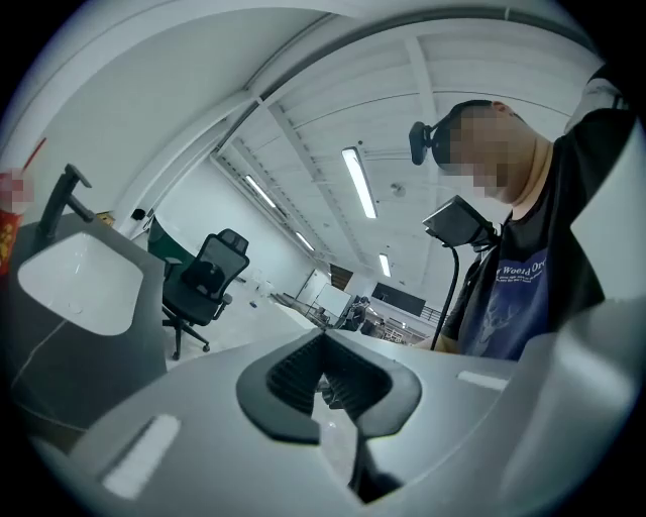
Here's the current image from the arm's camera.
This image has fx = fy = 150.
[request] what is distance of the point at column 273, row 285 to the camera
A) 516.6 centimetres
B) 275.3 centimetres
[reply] A
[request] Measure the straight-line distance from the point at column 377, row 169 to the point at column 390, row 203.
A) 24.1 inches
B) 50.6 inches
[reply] A
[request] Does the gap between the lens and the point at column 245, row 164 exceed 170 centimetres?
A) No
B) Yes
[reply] B
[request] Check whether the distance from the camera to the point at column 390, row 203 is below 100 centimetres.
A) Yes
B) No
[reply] B
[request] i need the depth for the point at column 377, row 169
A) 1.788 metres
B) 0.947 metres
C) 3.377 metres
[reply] A
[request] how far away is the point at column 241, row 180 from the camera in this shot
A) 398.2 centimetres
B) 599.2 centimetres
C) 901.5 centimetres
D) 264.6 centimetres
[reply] A
